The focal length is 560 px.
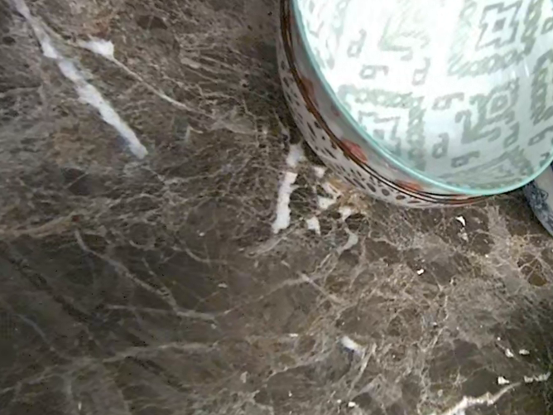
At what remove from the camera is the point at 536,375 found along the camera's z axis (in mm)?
247

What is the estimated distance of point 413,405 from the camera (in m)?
0.23

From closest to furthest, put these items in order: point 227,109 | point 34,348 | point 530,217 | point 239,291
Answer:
point 34,348, point 239,291, point 227,109, point 530,217

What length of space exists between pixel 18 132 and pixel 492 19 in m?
0.18

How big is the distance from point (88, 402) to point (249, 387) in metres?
0.05

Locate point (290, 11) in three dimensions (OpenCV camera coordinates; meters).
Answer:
(0.006, -0.056, 0.176)

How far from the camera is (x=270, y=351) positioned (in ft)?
0.72

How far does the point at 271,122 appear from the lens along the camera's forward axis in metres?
0.25

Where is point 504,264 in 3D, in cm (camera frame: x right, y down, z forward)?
(11.2, 2.7, 26.0)

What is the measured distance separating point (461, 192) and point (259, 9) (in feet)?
0.44

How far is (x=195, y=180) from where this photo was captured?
230 millimetres

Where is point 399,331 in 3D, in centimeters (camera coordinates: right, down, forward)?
(5.2, 5.0, 23.4)

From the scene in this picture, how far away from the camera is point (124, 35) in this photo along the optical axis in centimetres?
24.0

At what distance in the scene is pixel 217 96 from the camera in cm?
24.3

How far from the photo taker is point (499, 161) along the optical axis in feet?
0.66

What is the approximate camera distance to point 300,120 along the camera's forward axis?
0.20 metres

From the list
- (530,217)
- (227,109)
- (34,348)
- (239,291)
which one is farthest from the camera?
(530,217)

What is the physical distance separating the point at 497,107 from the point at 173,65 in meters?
0.13

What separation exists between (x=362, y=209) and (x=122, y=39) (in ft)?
0.36

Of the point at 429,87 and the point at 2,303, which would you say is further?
the point at 429,87

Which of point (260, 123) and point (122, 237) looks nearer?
point (122, 237)

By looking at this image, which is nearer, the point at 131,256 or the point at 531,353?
the point at 131,256

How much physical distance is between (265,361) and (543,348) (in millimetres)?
138
